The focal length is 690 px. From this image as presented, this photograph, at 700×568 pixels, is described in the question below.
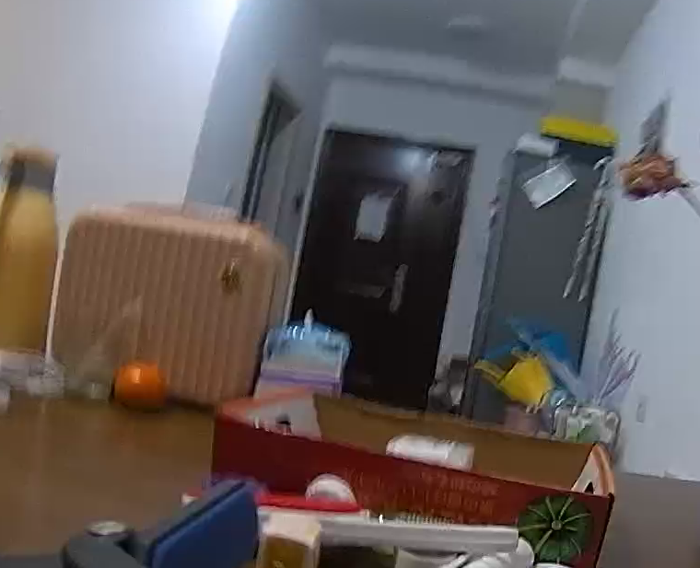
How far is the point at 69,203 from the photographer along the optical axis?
3.19 m

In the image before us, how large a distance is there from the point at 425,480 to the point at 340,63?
4.92 metres

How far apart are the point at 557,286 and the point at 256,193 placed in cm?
201.3

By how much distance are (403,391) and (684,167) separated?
10.957ft

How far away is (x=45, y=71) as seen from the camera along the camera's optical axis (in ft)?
10.75

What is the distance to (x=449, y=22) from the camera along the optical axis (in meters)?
4.16

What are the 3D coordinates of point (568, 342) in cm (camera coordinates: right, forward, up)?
(108.0, 327.3, -29.1)

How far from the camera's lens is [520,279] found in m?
3.35

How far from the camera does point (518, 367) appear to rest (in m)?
3.02

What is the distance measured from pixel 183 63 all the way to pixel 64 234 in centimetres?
99.2

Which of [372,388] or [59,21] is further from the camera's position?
[372,388]

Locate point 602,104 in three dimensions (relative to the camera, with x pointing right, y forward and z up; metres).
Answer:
(1.516, 3.920, 1.130)

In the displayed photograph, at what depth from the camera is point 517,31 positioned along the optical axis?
402.9 centimetres

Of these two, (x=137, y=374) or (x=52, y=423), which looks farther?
(x=137, y=374)

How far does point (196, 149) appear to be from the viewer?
10.332 ft

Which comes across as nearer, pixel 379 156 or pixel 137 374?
pixel 137 374

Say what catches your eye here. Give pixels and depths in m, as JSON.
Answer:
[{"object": "box", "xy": [409, 482], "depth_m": 0.510}]

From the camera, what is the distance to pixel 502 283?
336.6 cm
